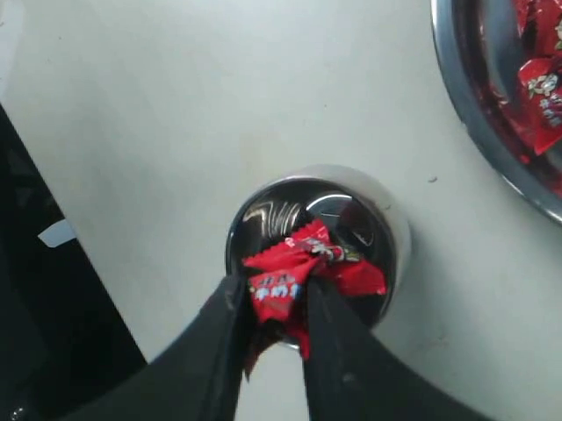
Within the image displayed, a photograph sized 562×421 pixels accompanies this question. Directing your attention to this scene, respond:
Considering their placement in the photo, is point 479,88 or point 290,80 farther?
point 290,80

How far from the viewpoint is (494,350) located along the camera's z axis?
0.728 feet

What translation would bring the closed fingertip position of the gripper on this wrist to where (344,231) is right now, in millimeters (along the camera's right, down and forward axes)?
(25, -18, 41)

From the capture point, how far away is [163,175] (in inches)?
11.03

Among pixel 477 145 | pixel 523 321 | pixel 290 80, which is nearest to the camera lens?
pixel 477 145

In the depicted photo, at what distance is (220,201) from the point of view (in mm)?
268

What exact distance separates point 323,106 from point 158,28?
120mm

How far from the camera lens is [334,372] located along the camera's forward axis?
7.1cm

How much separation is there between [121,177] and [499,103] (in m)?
0.23

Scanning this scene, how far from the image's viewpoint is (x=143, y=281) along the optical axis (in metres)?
0.29

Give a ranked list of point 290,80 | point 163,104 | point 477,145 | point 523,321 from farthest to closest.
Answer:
point 163,104, point 290,80, point 523,321, point 477,145

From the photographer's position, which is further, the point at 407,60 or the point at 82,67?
the point at 82,67

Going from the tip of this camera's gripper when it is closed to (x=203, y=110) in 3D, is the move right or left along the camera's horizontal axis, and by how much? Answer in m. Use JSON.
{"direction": "left", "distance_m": 0.047}

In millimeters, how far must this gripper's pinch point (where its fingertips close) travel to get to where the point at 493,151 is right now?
116

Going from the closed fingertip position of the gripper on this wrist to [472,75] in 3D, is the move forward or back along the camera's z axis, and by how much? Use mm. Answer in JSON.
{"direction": "forward", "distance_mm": 62}

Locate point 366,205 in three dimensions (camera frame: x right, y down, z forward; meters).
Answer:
(0.032, 0.005, 0.159)

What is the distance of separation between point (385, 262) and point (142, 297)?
0.19 m

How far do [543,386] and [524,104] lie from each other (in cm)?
13.8

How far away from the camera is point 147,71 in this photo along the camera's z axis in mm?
280

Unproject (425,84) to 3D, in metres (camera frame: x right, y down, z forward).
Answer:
(0.076, -0.056, 0.226)

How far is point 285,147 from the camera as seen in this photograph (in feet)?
0.83

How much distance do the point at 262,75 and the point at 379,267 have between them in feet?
0.47

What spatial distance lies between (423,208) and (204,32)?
0.545 feet

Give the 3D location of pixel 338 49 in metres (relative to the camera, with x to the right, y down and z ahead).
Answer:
(0.032, -0.079, 0.240)

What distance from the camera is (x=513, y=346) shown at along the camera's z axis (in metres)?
0.22

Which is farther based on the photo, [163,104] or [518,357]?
[163,104]

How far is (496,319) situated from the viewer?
0.22m
